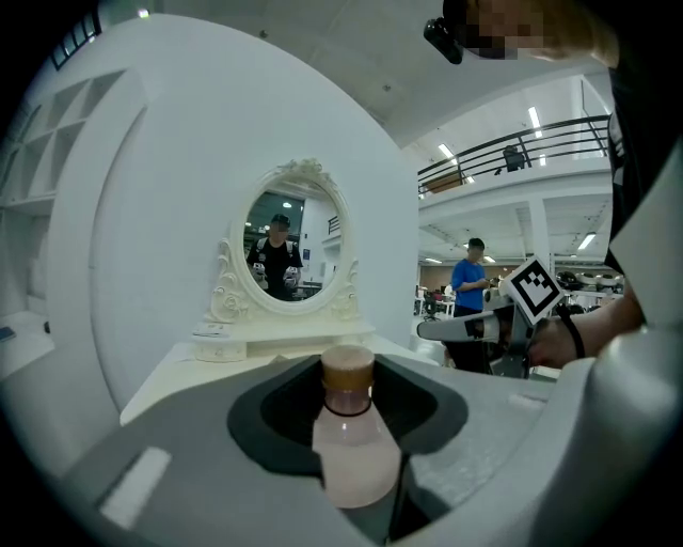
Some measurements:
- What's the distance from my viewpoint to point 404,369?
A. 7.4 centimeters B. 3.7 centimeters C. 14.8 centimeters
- A
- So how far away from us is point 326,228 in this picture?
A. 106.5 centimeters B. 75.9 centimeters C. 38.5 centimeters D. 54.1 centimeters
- B
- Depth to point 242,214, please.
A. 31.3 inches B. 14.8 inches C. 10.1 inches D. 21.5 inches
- D
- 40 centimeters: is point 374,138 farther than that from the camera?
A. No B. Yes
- B
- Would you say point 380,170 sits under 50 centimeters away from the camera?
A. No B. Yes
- A
